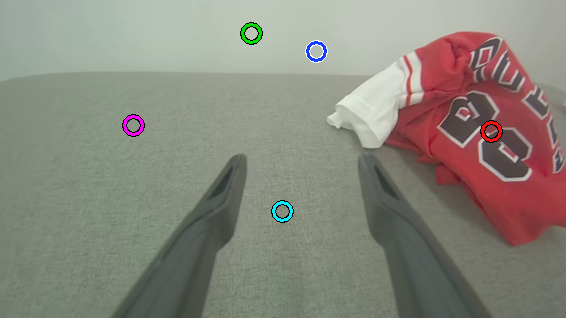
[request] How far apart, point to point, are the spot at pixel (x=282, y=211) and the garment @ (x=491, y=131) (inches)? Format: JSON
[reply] {"result_in": 7.5}
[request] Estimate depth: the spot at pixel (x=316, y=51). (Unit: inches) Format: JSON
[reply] {"result_in": 23.1}
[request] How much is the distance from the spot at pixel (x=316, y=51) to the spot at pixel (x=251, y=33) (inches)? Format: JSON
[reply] {"result_in": 5.6}
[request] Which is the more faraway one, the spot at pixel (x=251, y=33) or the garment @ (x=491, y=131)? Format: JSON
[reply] {"result": "spot at pixel (x=251, y=33)"}
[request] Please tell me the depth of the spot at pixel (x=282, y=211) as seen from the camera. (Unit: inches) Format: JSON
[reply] {"result_in": 8.7}
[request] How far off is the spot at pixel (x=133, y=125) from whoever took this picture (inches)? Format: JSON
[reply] {"result_in": 11.6}
